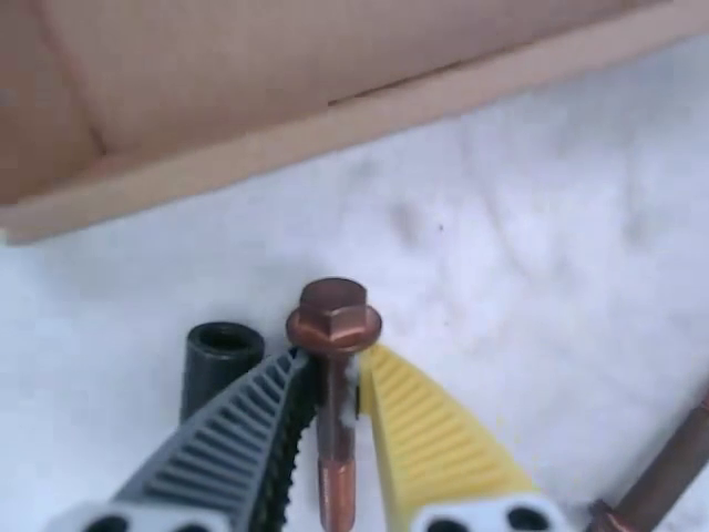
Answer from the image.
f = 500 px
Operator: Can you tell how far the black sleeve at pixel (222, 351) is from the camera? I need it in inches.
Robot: 4.7 in
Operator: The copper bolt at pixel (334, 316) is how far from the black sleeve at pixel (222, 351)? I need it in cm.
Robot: 3.3 cm
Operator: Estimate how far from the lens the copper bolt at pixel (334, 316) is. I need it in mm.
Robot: 104 mm
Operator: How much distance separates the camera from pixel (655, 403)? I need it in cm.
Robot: 13.0 cm
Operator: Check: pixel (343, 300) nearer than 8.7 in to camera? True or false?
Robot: true
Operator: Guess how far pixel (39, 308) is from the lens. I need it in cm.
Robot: 12.8 cm
